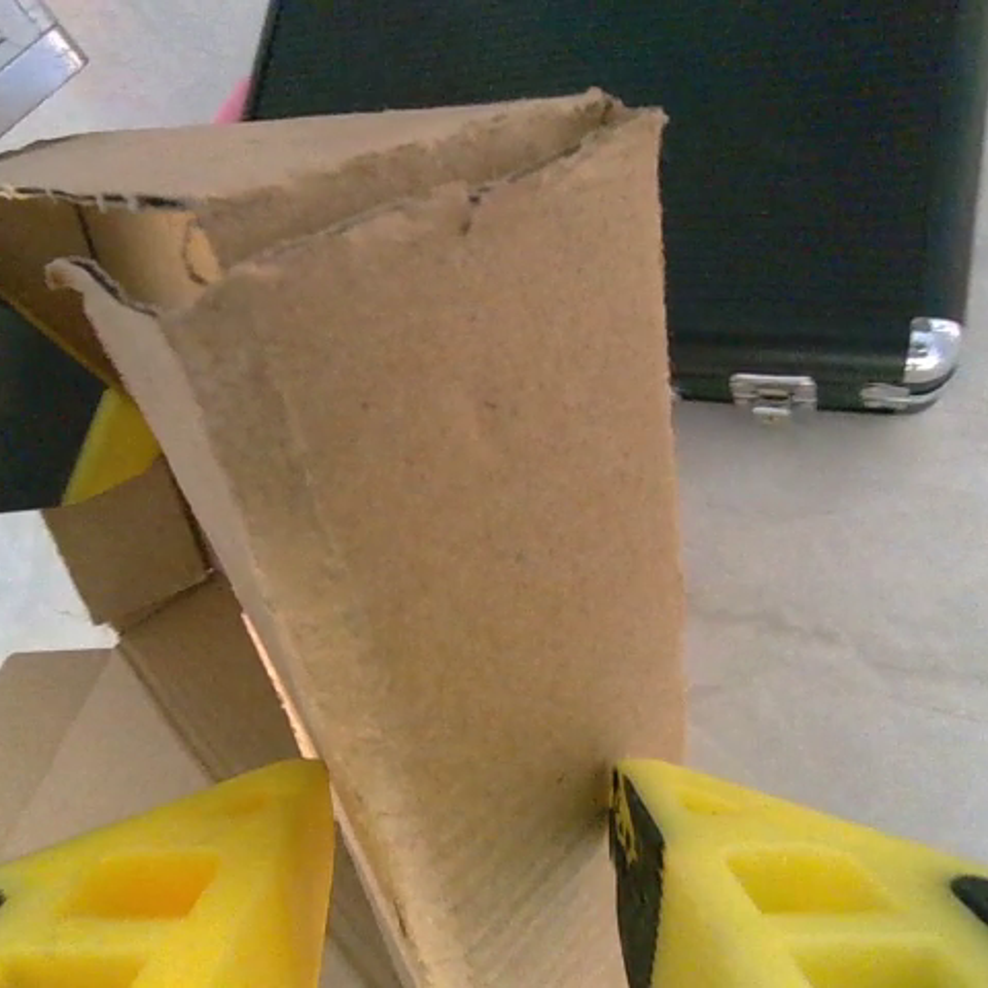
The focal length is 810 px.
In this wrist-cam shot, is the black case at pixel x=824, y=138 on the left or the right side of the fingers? right
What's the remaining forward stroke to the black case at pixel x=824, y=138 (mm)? 216 mm
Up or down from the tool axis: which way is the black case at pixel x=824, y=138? up
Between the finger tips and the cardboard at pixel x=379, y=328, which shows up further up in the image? the cardboard at pixel x=379, y=328
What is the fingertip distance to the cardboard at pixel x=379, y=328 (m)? 0.059 m
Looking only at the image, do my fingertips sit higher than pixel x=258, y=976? yes
